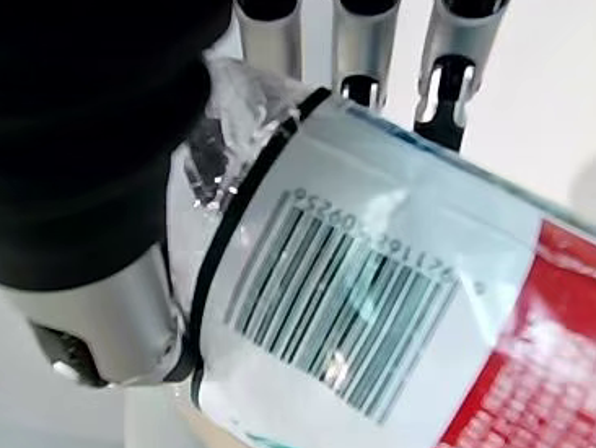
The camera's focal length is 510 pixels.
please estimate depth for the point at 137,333 7.8 centimetres
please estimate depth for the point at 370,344 9.0 centimetres
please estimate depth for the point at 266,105 9.8 centimetres
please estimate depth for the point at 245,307 9.3 centimetres
